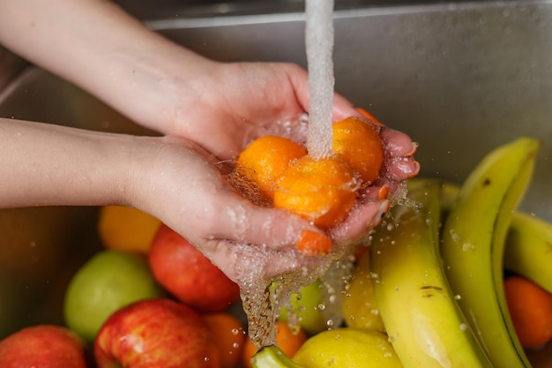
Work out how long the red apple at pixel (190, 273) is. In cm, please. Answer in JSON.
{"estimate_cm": 6.6}
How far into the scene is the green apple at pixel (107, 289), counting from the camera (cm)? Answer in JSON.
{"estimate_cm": 58.6}
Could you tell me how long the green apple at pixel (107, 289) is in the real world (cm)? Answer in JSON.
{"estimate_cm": 6.8}
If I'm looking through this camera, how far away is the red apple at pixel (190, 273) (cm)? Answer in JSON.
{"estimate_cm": 57.9}
